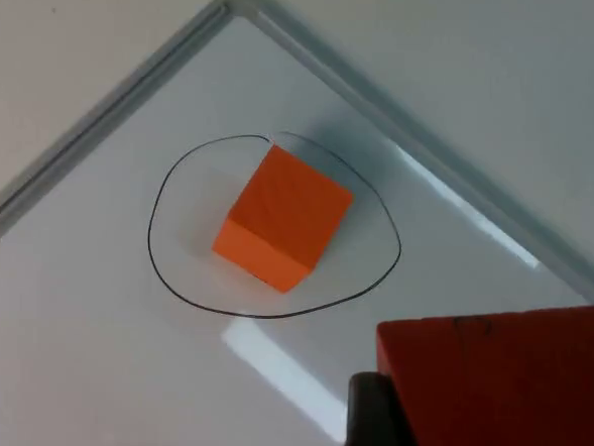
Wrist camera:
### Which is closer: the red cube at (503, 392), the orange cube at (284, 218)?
red cube

